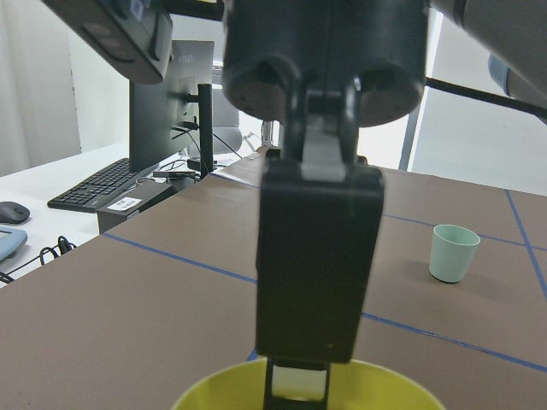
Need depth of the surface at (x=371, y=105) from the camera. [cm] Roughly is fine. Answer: 14 centimeters
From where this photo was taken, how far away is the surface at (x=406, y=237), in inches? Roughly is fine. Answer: 34 inches
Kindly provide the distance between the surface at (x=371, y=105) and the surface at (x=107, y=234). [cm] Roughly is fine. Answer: 74 centimeters
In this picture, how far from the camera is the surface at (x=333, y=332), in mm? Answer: 126 millimeters
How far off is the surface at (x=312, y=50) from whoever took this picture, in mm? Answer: 120 millimeters
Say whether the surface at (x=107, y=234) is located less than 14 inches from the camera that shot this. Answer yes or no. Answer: no
